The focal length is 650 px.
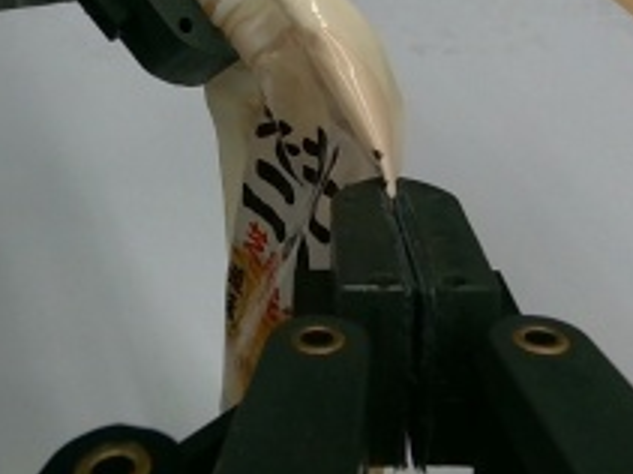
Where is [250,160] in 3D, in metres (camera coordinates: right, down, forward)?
(-0.014, -0.016, 0.136)

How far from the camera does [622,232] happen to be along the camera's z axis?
350 mm

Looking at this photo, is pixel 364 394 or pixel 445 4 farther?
pixel 445 4

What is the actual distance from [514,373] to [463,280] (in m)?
0.016

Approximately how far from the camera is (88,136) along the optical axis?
36.9 cm

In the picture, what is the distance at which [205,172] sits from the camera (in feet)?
1.175

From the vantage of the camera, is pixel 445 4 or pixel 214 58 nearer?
pixel 214 58

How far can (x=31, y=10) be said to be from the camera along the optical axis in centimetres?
43.4

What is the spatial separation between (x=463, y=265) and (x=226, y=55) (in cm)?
6.8

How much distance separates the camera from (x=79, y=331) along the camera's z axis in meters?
0.298

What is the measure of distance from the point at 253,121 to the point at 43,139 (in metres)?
0.277

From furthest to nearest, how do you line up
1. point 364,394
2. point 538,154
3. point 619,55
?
1. point 619,55
2. point 538,154
3. point 364,394

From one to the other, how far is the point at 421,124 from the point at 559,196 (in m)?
0.091

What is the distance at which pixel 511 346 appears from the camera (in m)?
0.068

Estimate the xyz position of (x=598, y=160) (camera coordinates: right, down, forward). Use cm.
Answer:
(16.9, -4.6, 38.3)

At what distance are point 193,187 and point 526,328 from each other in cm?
29.6

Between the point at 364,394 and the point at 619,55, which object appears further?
the point at 619,55

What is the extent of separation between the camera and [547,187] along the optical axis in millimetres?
367

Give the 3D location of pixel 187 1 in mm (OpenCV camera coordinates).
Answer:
(-25, -46, 125)

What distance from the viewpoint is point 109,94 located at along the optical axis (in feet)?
1.280

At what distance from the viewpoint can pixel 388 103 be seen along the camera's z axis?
0.322ft

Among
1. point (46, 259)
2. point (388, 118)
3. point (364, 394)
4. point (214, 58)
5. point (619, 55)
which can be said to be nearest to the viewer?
point (364, 394)

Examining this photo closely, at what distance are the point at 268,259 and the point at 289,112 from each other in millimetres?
42
